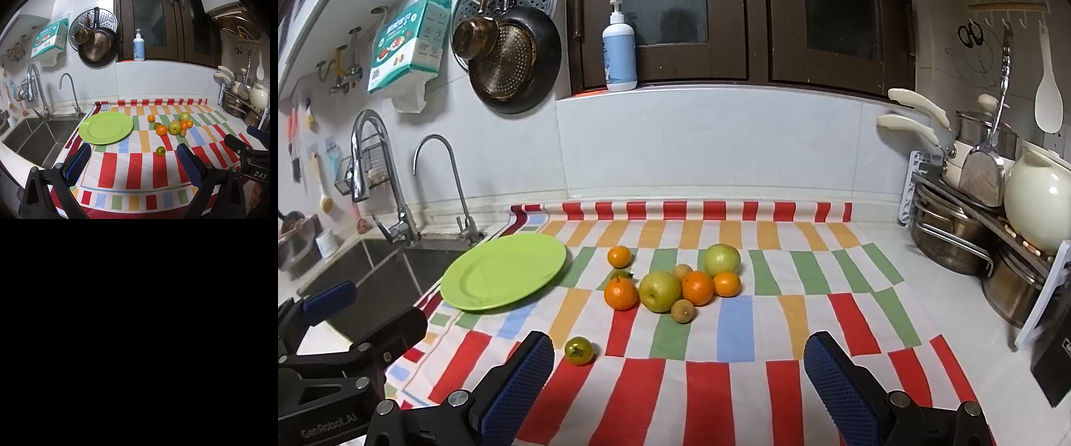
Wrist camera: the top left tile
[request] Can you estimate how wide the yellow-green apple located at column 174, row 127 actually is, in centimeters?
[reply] 5.1 centimeters
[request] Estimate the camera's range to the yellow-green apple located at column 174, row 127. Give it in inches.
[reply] 13.5 inches
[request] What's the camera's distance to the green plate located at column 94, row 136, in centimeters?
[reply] 35.9 centimeters
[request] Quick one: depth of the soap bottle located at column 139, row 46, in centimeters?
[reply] 45.7 centimeters
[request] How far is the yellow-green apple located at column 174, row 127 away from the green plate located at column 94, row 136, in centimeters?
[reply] 28.9 centimeters
